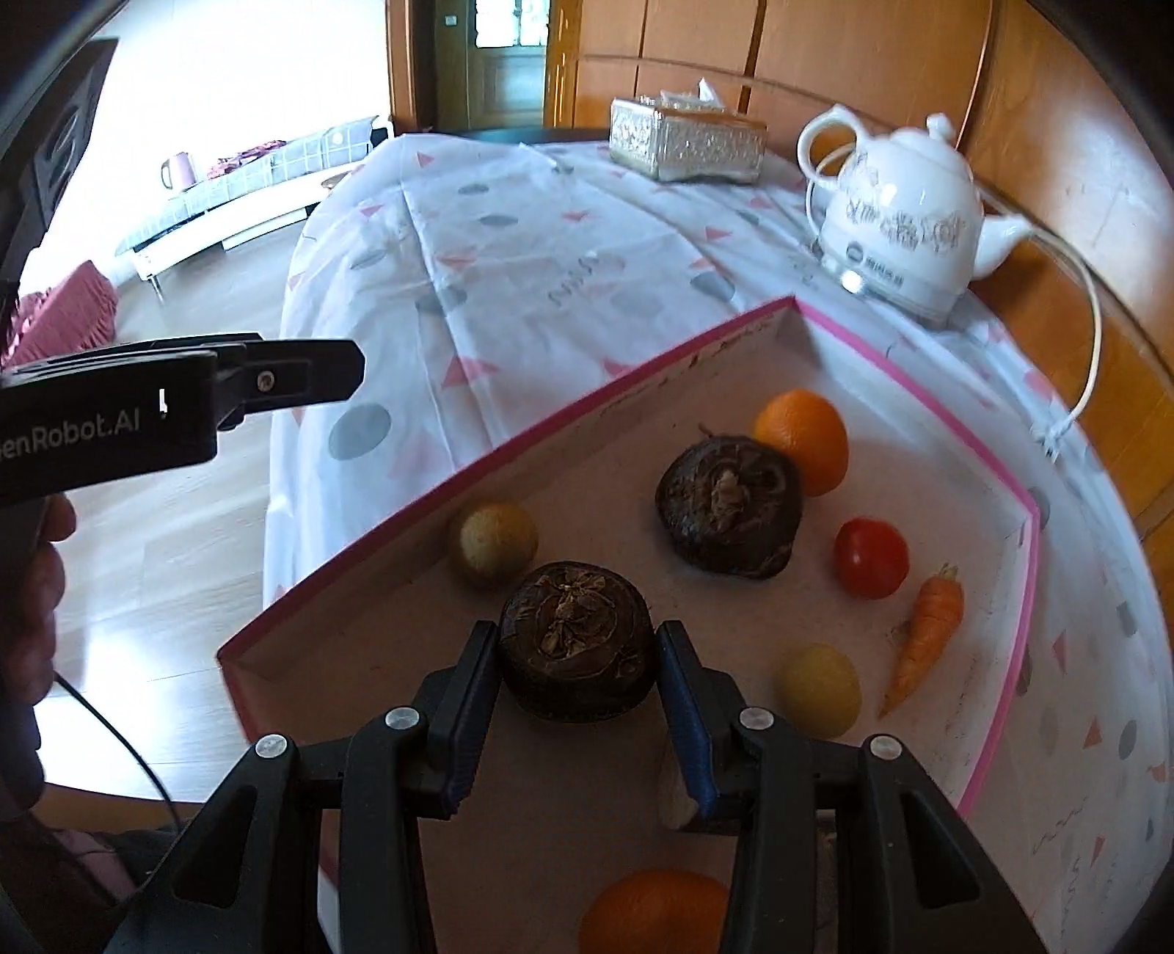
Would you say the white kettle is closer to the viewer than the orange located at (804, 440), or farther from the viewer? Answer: farther
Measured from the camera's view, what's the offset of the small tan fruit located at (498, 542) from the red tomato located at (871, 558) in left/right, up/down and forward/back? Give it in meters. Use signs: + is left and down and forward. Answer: [0.120, -0.007, -0.007]
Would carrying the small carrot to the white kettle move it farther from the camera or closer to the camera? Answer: farther
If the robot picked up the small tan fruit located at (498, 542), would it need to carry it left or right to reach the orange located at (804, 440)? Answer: right
